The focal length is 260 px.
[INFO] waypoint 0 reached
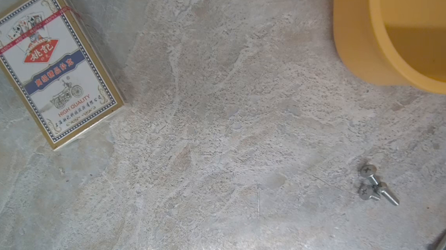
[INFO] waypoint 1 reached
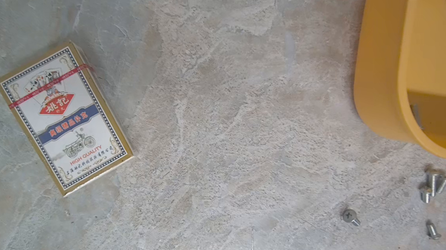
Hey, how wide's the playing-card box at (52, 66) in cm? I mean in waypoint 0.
Approx. 5.7 cm

